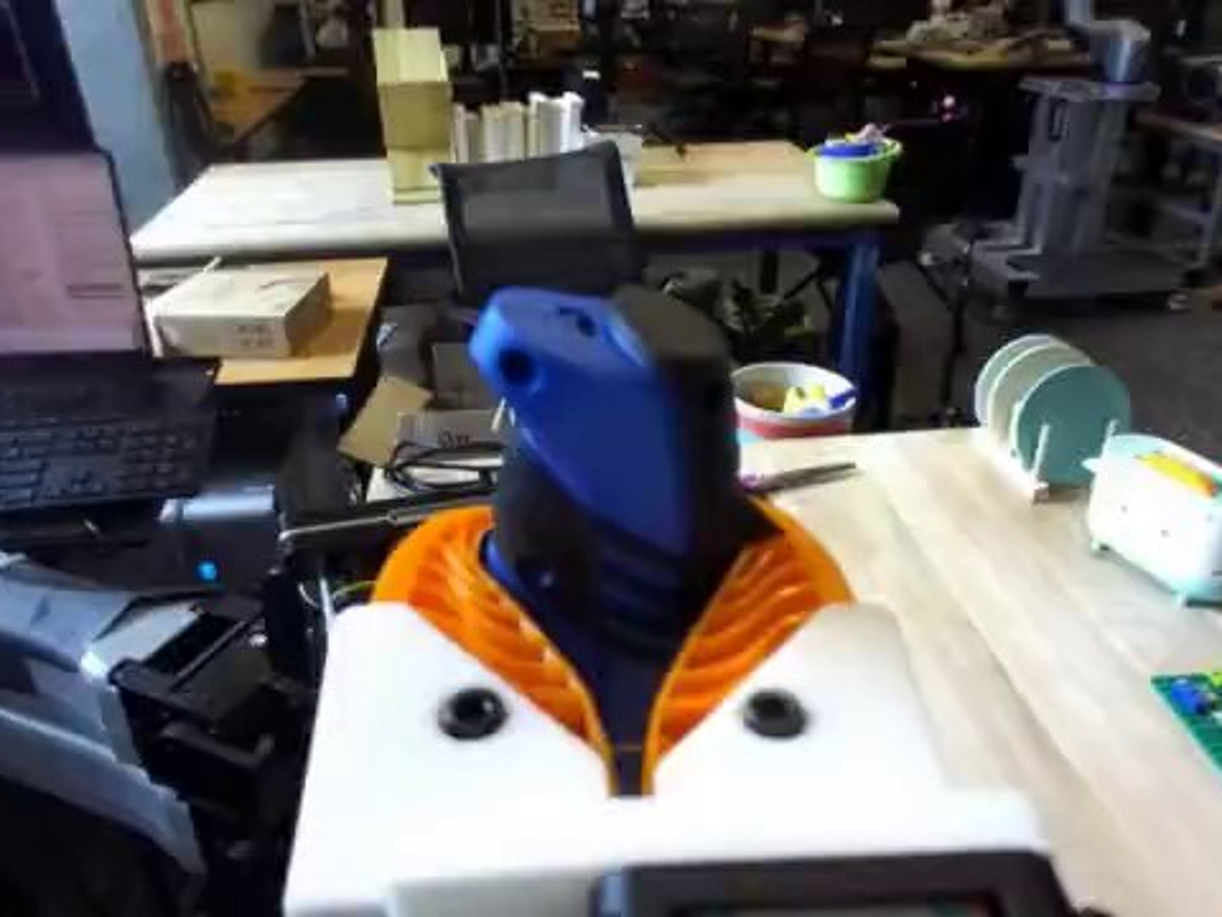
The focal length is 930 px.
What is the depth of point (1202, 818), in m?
0.53
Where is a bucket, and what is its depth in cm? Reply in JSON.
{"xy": [851, 177], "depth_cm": 208.9}
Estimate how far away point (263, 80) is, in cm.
339.5
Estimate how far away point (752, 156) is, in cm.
248.0
